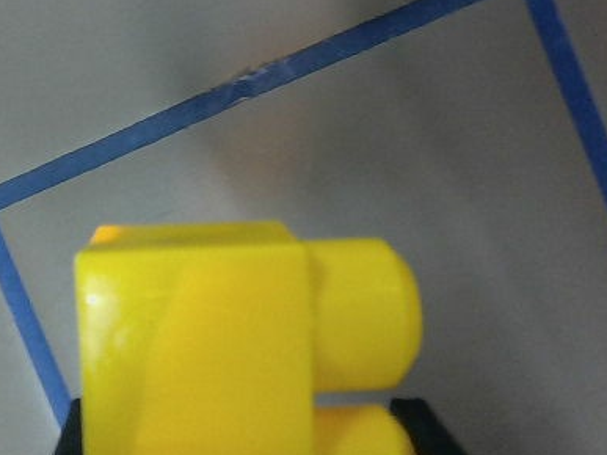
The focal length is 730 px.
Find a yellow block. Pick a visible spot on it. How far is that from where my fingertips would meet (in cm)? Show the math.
Where the fingertips would meet: at (256, 425), depth ≈ 16.0 cm
Yellow block: at (196, 382), depth ≈ 11.8 cm
Forward = object depth - fingertip depth = 11.8 - 16.0 = -4.2 cm
Right of the fingertips ≈ -1.3 cm
Down from the fingertips ≈ -2.2 cm
Distance = √(forward² + right² + down²) = √((-4.2)² + (-1.3)² + (-2.2)²) = 4.9 cm
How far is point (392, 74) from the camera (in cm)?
28.7
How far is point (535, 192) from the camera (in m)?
0.284
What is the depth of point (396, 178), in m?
0.290
